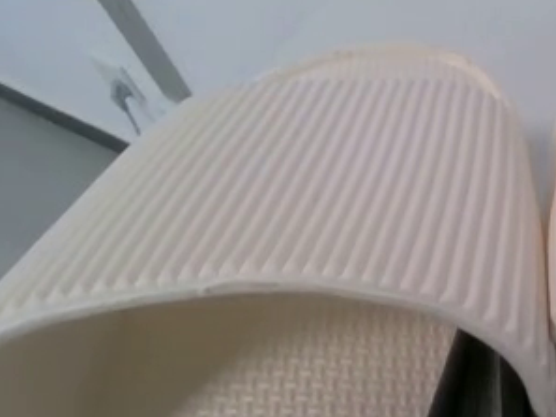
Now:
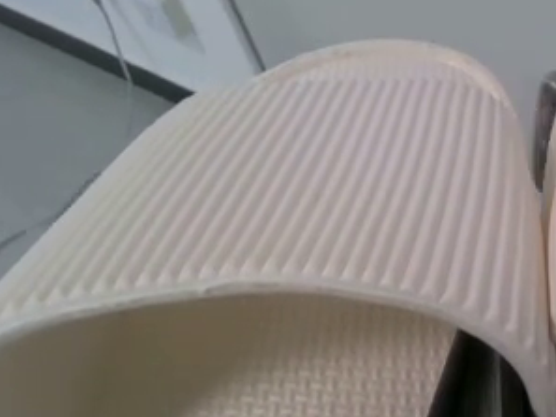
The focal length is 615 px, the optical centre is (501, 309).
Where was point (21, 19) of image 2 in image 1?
[46, 108]
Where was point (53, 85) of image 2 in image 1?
[80, 175]
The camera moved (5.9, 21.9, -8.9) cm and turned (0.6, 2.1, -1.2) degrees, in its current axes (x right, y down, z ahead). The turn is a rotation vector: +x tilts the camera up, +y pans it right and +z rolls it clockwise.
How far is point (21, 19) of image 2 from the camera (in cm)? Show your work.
Same point in image 1: (46, 108)
Lens distortion: small
Corrected for the turn = (46, 108) rotated by (-0.6, -2.1, 1.2) degrees = (16, 100)
Shift in y = 100 − 19 = 81 px
Pixels from centre = 100 − 309 = -209 px
Depth = (focal length × move down − pixels from centre × move ahead) / shift = (615 × 21.9 − (-209) × (-8.9)) / 81 = (13468.5 − 1860.1) / 81 = 11608.4 / 81 = 143.3 cm
